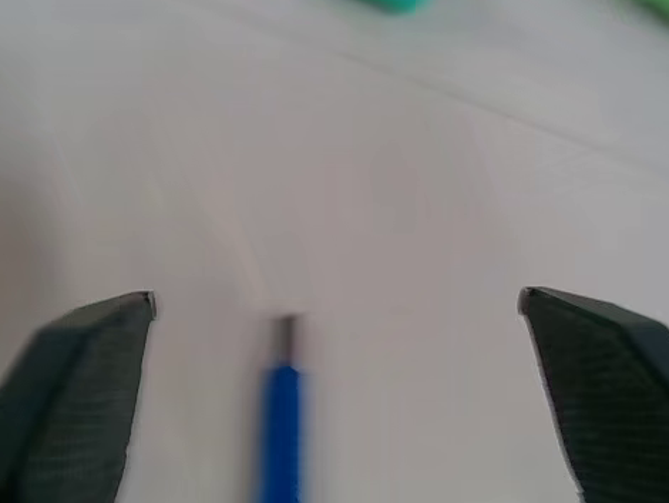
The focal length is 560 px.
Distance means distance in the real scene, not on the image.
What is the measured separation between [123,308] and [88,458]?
0.025 metres

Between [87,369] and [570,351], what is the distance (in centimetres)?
7.1

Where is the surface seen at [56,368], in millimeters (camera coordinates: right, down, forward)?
(-34, 14, 66)

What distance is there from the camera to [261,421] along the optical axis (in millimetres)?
177

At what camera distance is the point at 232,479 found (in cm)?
16.4

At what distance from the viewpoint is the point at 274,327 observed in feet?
0.669

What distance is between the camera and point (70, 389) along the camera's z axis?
0.065 m

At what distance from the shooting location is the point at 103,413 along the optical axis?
7.5cm

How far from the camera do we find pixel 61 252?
0.197m

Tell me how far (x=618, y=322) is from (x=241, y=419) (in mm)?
130

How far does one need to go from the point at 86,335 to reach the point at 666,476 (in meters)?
0.074

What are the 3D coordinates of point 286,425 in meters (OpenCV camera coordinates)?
(-0.015, 0.054, 0.170)

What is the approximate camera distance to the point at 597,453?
0.078 metres

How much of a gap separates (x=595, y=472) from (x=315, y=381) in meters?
0.121

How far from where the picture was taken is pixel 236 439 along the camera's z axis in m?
0.172

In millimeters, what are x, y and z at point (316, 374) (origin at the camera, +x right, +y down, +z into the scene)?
(-6, 43, 193)

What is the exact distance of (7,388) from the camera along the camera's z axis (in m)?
0.063
